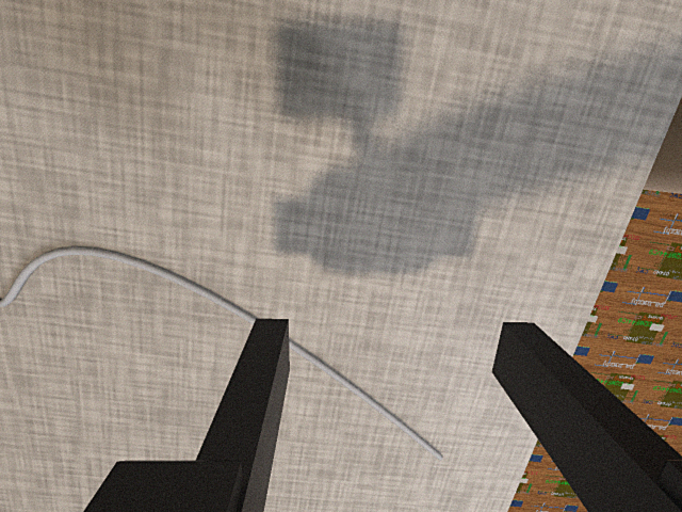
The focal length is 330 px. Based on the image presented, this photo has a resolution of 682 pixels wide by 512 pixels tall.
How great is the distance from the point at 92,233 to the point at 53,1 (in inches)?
4.78

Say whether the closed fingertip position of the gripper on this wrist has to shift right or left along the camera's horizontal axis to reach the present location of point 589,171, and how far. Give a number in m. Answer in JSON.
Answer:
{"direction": "right", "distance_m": 0.133}

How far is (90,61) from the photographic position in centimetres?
17.5

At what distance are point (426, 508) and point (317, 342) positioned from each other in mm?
187

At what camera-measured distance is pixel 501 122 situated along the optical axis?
0.622 feet

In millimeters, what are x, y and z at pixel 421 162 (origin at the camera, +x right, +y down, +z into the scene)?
(48, -56, 195)

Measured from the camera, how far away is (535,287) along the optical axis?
222 mm

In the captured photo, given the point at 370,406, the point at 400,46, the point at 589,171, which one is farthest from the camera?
the point at 370,406

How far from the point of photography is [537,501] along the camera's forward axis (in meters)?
1.155

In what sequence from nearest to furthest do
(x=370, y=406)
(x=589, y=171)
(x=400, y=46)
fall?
(x=400, y=46) < (x=589, y=171) < (x=370, y=406)

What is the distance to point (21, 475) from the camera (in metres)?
0.258

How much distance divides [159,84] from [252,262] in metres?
0.112

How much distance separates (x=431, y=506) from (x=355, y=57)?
0.346m

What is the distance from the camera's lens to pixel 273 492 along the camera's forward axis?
27.0cm

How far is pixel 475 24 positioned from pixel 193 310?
240mm

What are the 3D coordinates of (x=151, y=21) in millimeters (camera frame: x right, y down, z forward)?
(-99, -122, 170)

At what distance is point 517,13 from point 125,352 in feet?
1.047

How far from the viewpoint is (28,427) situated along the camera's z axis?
9.61 inches

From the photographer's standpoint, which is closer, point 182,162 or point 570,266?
point 182,162

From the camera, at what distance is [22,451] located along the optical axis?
9.87 inches

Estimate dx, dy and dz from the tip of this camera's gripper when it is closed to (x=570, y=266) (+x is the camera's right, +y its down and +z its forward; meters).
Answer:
(0.134, -0.025, 0.100)

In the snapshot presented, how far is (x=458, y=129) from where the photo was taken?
19.0cm

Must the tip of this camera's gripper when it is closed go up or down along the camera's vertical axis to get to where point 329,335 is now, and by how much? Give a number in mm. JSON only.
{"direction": "down", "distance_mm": 23}

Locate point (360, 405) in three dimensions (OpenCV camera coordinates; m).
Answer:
(0.015, 0.113, 0.247)

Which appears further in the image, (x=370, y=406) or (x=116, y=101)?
(x=370, y=406)

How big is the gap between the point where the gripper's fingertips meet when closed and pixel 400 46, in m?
0.158
